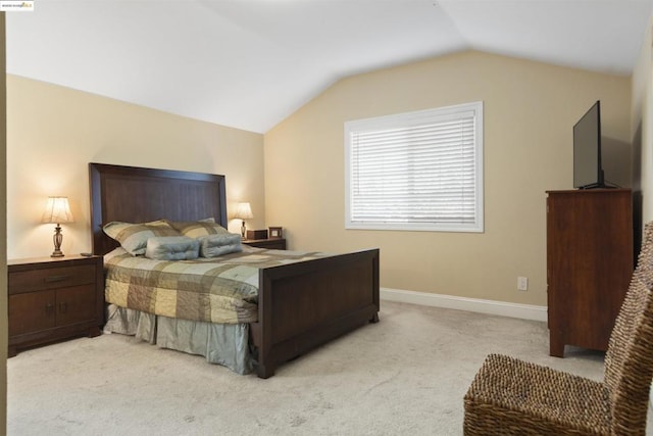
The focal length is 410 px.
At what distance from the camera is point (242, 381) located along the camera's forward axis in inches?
100

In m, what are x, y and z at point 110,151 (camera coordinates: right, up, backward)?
(-2.13, 0.65, -4.07)

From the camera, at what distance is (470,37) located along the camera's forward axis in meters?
3.82

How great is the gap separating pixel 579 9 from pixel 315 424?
2.89 m

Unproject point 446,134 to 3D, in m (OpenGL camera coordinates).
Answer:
(1.30, 0.91, -4.46)

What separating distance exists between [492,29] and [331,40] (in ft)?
4.78

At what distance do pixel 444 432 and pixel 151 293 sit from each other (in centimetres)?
232

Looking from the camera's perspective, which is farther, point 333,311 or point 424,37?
point 424,37

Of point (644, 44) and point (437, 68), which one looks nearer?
point (644, 44)

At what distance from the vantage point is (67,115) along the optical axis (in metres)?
3.74

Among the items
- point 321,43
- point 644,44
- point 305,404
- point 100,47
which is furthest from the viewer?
point 321,43

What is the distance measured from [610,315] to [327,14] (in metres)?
3.13

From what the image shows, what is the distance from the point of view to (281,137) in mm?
5707

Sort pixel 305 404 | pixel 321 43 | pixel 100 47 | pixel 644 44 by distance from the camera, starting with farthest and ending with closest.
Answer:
pixel 321 43
pixel 100 47
pixel 644 44
pixel 305 404

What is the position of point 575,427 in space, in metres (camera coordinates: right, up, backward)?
(0.79, -0.66, -1.30)

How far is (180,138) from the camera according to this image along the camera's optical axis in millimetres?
4715

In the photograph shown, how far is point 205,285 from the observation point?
9.43 ft

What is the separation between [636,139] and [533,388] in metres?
2.59

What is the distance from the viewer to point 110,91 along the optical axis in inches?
156

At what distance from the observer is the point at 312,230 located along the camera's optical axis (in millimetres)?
5449

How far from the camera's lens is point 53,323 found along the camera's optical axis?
10.6ft

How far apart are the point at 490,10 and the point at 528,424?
2790mm
